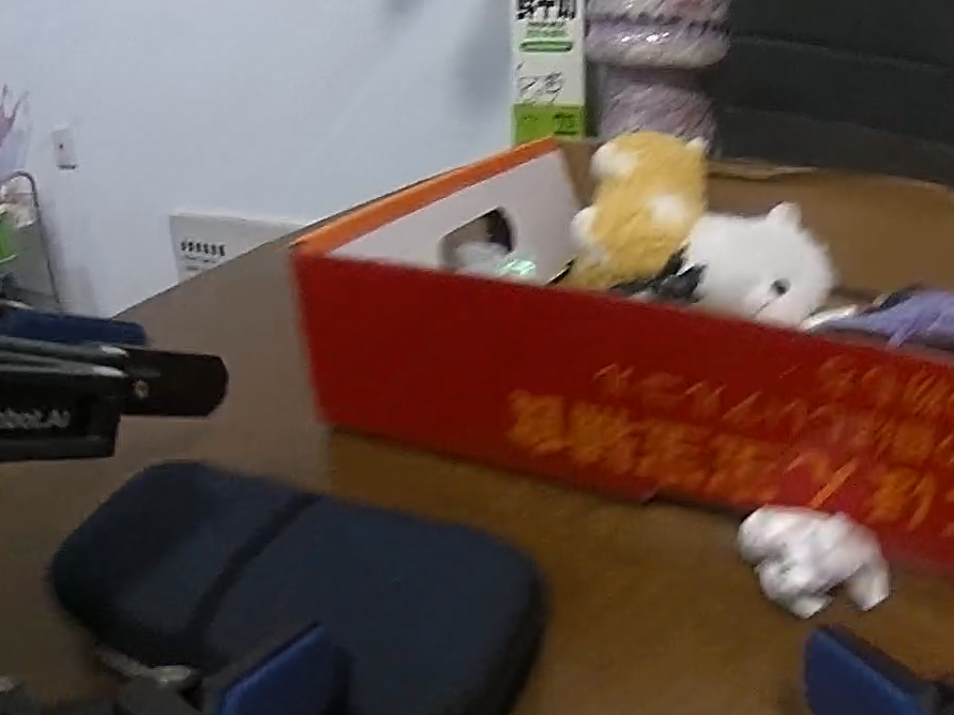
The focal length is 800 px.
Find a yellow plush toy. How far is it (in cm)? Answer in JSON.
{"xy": [652, 179], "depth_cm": 36.5}
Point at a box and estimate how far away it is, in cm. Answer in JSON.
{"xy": [550, 87], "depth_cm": 71.9}
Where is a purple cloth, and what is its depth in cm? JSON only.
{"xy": [937, 319], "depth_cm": 22.1}
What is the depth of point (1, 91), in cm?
135.4
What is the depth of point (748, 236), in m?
0.350
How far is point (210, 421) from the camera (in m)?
0.308
